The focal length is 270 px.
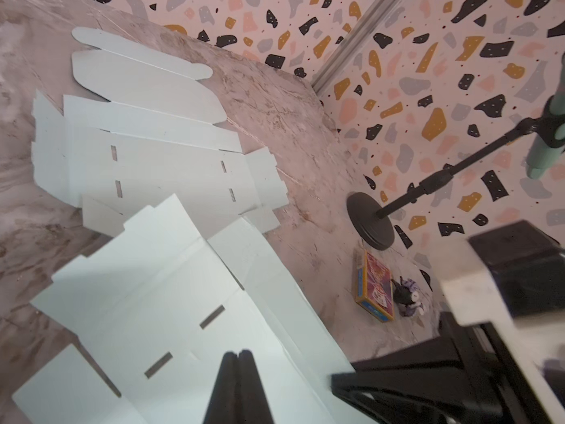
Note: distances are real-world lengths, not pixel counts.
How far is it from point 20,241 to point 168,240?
0.13 metres

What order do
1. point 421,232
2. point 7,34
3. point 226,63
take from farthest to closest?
1. point 421,232
2. point 226,63
3. point 7,34

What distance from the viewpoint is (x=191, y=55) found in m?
0.46

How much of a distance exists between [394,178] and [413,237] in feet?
0.44

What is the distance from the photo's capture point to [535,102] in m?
0.56

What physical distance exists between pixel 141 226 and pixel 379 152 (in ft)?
2.18

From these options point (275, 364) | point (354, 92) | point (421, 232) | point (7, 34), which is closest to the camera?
point (275, 364)

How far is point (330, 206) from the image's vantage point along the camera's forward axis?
50.8 centimetres

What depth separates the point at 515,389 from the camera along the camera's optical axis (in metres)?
0.17

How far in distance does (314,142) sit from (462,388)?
485mm

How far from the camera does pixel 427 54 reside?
25.70 inches

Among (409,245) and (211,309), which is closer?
(211,309)

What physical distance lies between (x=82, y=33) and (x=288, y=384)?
45.0cm

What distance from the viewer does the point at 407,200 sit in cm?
51.9

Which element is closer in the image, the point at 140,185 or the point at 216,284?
the point at 216,284

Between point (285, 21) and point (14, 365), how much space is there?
685 millimetres

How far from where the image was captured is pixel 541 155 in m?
0.46

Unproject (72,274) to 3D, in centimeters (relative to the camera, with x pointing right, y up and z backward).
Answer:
(-12.3, -3.4, -14.1)

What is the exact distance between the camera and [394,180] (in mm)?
705

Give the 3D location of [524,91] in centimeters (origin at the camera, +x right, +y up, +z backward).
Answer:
(41.9, 20.0, -56.7)

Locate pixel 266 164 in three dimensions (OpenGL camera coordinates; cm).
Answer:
(-2.7, 6.5, -41.0)

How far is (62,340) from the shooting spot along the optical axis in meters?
0.18

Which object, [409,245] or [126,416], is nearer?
[126,416]
